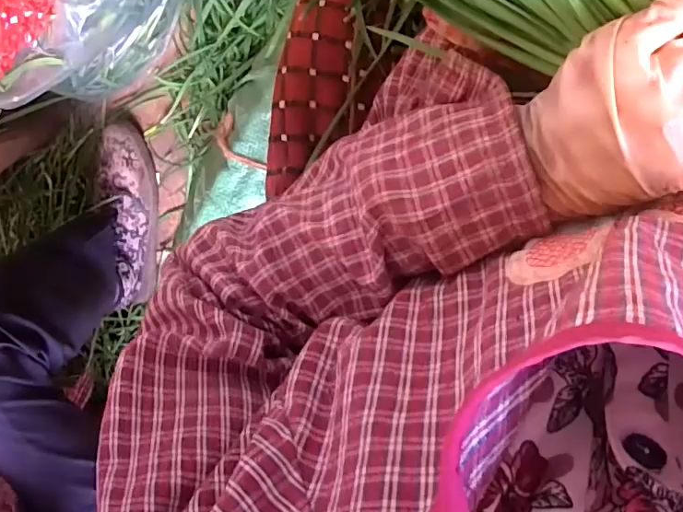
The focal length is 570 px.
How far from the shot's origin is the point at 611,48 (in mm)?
181

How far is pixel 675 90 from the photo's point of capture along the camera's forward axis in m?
0.170

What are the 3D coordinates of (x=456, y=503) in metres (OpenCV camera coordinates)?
(0.020, 0.052, 0.112)

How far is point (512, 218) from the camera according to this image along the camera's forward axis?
0.240 m

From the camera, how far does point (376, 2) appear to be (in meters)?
0.389

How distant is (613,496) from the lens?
137 millimetres

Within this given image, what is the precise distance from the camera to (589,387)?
0.590 ft

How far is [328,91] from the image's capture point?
1.365 feet

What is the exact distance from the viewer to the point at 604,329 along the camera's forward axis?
10.4cm

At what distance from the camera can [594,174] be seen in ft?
0.695

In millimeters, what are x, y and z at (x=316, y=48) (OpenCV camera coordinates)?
(-27, -148, 404)

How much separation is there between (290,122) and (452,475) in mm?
355

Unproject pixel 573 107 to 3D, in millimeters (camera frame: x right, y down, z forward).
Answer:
(89, -59, 203)
